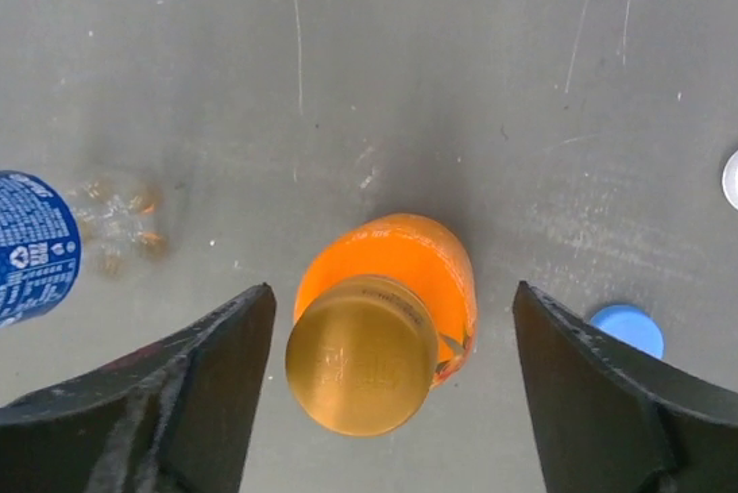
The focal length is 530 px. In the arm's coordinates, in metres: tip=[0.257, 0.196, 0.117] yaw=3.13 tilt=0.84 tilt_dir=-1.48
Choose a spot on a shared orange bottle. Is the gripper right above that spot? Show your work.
Shared orange bottle: pixel (385, 311)
Going straight down, the gripper lands at: (394, 296)
Gap right in the picture ≈ 0.000 m
Gap up in the picture ≈ -0.001 m
Picture right, in the arm's axes = (cos(yaw), sin(yaw)) = (cos(3.13), sin(3.13)) = (-1.000, 0.012)
Picture up, in the arm's axes = (-sin(yaw), cos(yaw)) = (-0.012, -1.000)
Move = gap right * picture right + gap up * picture up = 0.000 * (-1.000, 0.012) + (-0.001) * (-0.012, -1.000) = (0.000, 0.001) m
New position = tip + move = (0.257, 0.196) + (0.000, 0.001) = (0.257, 0.197) m
Length of the move = sqrt(0.000^2 + 0.001^2) = 0.001 m
Lined up (within 0.02 m)? 0.001 < 0.02, so yes
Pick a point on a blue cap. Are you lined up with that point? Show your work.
Blue cap: pixel (625, 322)
Going straight down, the gripper lands at: (394, 296)
Gap right in the picture ≈ 0.092 m
Gap up in the picture ≈ -0.026 m
Picture right, in the arm's axes = (cos(yaw), sin(yaw)) = (cos(3.13), sin(3.13)) = (-1.000, 0.012)
Picture up, in the arm's axes = (-sin(yaw), cos(yaw)) = (-0.012, -1.000)
Move = gap right * picture right + gap up * picture up = 0.092 * (-1.000, 0.012) + (-0.026) * (-0.012, -1.000) = (-0.092, 0.027) m
New position = tip + move = (0.257, 0.196) + (-0.092, 0.027) = (0.165, 0.223) m
Length of the move = sqrt((-0.092)^2 + 0.027^2) = 0.096 m
Lined up (within 0.02 m)? 0.096 >= 0.02, so no
